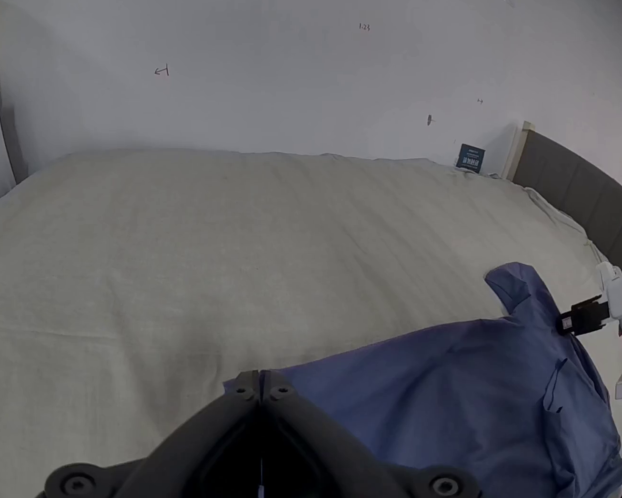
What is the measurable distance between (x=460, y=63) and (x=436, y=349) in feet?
3.693

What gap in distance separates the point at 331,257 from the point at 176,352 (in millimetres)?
243

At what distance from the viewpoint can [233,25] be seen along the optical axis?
60.7 centimetres

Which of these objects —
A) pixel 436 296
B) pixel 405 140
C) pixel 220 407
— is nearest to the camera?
pixel 220 407

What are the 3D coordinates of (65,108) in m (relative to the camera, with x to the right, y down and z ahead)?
(-0.788, -0.493, 0.561)

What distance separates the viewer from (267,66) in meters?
0.714

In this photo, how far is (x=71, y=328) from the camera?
0.201 m

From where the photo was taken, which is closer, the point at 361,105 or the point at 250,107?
the point at 250,107

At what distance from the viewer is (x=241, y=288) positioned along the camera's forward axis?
1.010 feet

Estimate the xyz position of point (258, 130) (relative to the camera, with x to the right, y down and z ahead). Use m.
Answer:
(-0.160, -0.390, 0.825)

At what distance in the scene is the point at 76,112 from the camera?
58.5 centimetres

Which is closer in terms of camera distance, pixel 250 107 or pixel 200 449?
pixel 200 449

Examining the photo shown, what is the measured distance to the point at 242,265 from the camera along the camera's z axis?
341 mm

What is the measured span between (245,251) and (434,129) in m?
0.995

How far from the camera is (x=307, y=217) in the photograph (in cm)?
47.2

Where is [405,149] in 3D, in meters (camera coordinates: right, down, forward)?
(0.383, -0.388, 1.002)

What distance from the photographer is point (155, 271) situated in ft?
0.981

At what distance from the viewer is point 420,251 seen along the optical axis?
1.473 feet

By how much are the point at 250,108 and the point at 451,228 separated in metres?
0.673

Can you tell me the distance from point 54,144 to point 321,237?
3.252 feet

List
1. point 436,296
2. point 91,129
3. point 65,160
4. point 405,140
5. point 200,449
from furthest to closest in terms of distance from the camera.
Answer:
point 405,140
point 91,129
point 65,160
point 436,296
point 200,449

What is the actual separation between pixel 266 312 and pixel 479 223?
589 mm

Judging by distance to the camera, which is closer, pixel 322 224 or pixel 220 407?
pixel 220 407
